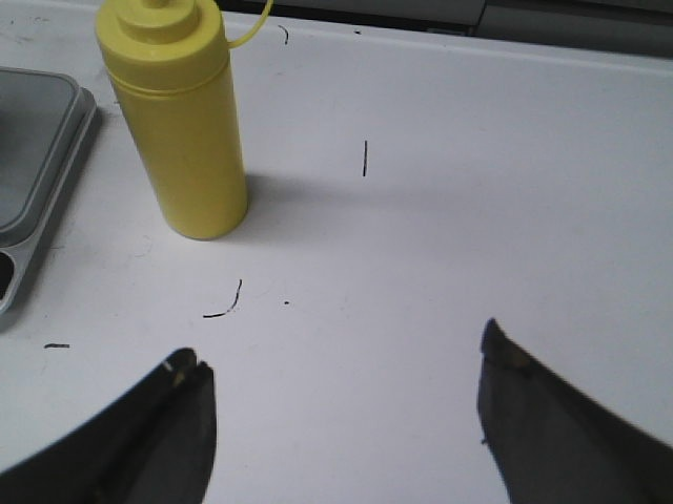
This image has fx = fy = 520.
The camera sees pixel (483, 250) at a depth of 39.2 cm.
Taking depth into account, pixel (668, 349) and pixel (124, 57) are 38.3 cm apart.
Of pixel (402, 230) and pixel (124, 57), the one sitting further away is pixel (402, 230).
